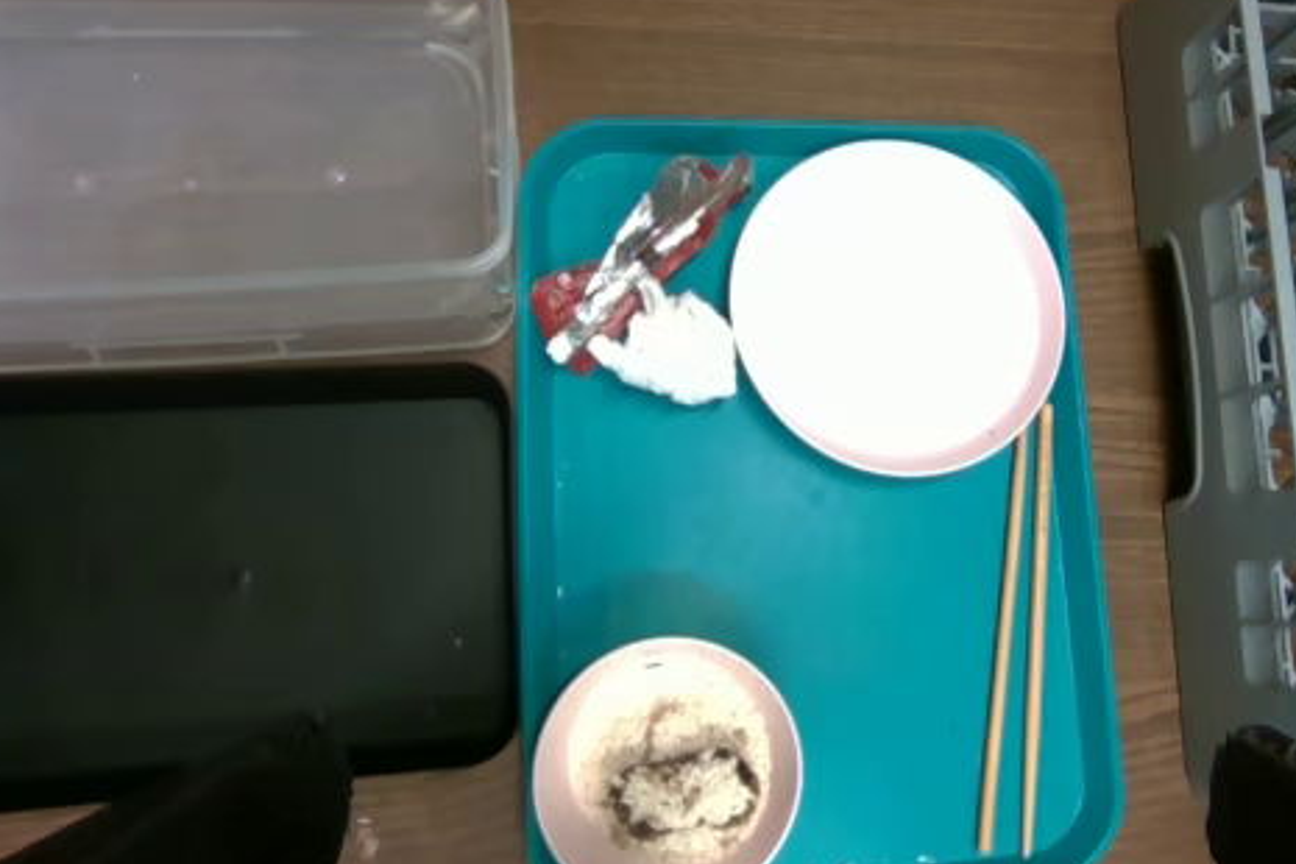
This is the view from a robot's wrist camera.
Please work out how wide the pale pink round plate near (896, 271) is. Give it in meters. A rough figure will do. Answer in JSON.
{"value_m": 0.18}
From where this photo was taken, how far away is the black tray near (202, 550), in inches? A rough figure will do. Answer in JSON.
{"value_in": 17}
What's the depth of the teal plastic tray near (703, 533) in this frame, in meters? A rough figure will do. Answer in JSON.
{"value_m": 0.47}
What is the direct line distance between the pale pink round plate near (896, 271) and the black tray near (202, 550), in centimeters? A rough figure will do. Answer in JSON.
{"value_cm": 38}
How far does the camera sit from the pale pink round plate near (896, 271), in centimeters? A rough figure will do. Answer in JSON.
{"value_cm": 50}
